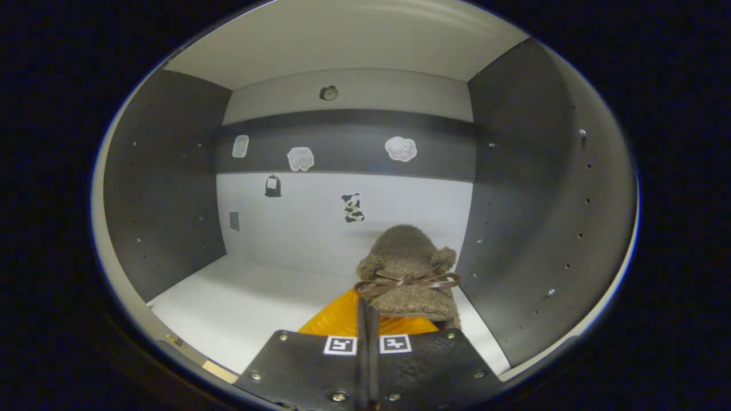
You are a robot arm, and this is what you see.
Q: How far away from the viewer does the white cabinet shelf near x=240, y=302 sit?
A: about 20.5 cm
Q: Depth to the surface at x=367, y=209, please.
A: about 29.9 cm
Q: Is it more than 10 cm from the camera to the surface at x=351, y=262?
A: yes
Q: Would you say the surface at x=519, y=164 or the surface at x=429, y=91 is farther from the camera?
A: the surface at x=429, y=91
